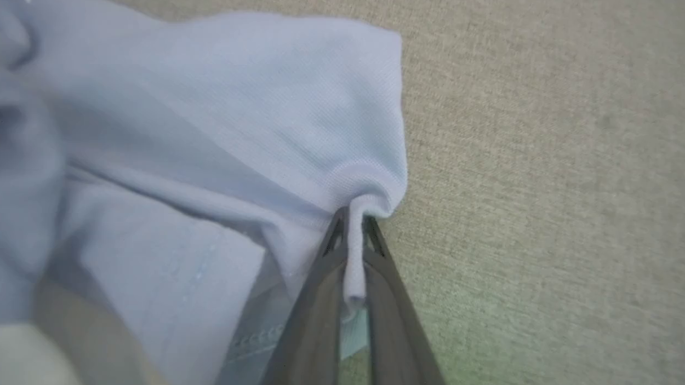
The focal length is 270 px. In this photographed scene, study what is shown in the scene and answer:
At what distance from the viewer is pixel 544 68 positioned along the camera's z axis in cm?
12.0

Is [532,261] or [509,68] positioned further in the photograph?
[509,68]

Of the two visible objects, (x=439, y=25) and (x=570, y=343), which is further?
(x=439, y=25)

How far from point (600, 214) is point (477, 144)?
0.185 feet

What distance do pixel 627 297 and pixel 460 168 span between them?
0.262 feet

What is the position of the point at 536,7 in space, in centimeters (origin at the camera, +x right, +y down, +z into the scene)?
(9.8, -9.3, 13.0)

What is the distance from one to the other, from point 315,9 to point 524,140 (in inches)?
4.19

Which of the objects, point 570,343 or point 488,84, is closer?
point 570,343

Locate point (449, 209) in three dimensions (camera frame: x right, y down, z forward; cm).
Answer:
(3.9, 0.6, 10.0)

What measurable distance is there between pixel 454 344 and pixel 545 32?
147mm

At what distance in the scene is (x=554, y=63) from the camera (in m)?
0.121

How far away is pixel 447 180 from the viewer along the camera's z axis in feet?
0.335

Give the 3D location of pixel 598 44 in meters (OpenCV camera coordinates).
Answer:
(0.127, -0.074, 0.127)

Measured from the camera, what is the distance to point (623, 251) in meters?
0.101

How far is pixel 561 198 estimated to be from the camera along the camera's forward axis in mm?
104

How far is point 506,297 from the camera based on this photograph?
3.69 inches

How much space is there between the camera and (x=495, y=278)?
95mm

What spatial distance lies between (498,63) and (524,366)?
0.120 meters

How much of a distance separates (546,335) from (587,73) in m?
0.119

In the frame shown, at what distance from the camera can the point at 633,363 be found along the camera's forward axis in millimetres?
92

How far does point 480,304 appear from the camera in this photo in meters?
0.093
